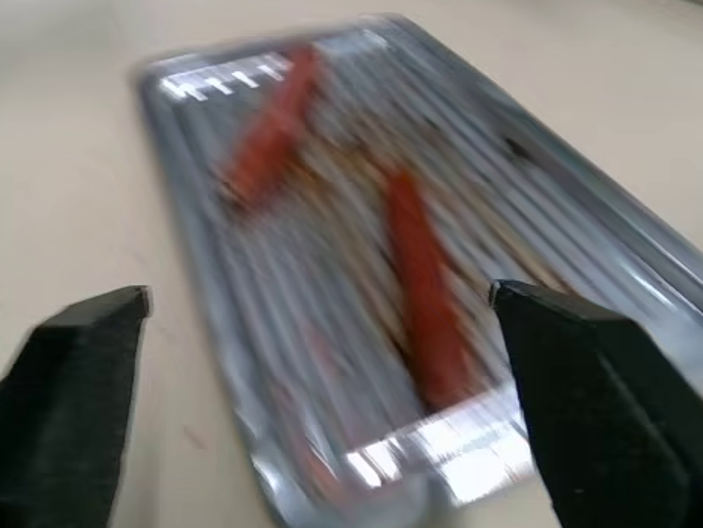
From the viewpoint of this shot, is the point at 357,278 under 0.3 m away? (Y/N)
Y
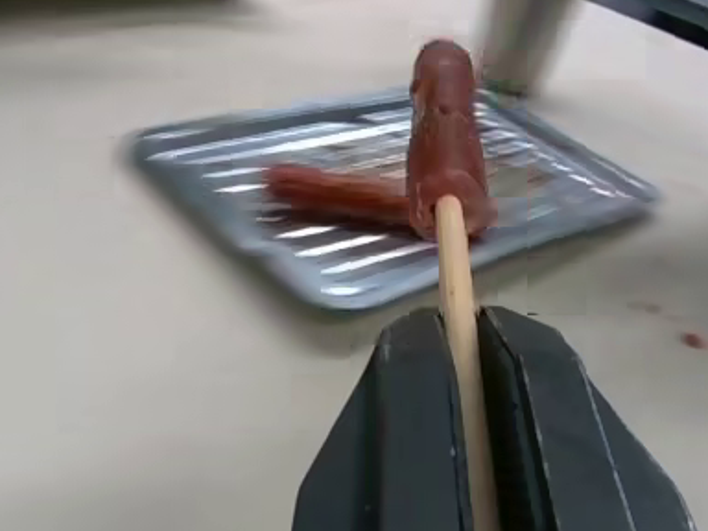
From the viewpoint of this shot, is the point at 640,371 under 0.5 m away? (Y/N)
Y
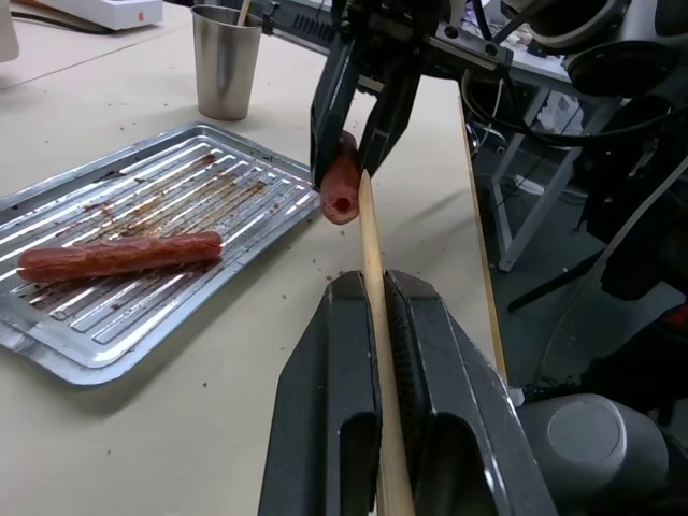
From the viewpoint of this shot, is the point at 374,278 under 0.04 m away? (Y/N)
N
